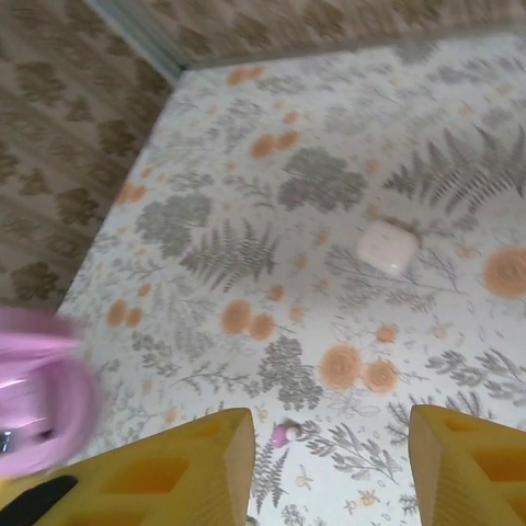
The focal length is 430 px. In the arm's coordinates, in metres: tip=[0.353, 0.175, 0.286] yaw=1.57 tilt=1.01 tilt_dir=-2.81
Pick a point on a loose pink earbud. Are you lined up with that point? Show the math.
Loose pink earbud: at (283, 434)
Going straight down, the gripper lands at: (506, 465)
Error right in the image ≈ -0.188 m
Error up in the image ≈ 0.033 m
Image right, in the arm's axes = (cos(yaw), sin(yaw)) = (cos(1.57), sin(1.57)) = (0.001, 1.000)
Image up, in the arm's axes = (-sin(yaw), cos(yaw)) = (-1.000, 0.001)
Move = error right * image right + error up * image up = -0.188 * (0.001, 1.000) + 0.033 * (-1.000, 0.001) = (-0.033, -0.188) m
New position = tip + move = (0.353, 0.175) + (-0.033, -0.188) = (0.320, -0.013) m
Distance to move = sqrt((-0.033)^2 + (-0.188)^2) = 0.191 m
Lined up (within 0.02 m)? 0.191 >= 0.02, so no
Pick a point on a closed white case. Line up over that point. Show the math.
Closed white case: at (386, 248)
Going straight down, the gripper lands at: (506, 465)
Error right in the image ≈ -0.067 m
Error up in the image ≈ 0.187 m
Image right, in the arm's axes = (cos(yaw), sin(yaw)) = (cos(1.57), sin(1.57)) = (0.001, 1.000)
Image up, in the arm's axes = (-sin(yaw), cos(yaw)) = (-1.000, 0.001)
Move = error right * image right + error up * image up = -0.067 * (0.001, 1.000) + 0.187 * (-1.000, 0.001) = (-0.187, -0.067) m
New position = tip + move = (0.353, 0.175) + (-0.187, -0.067) = (0.166, 0.108) m
Distance to move = sqrt((-0.187)^2 + (-0.067)^2) = 0.199 m
Lined up before moving (within 0.02 m)? 0.199 >= 0.02, so no
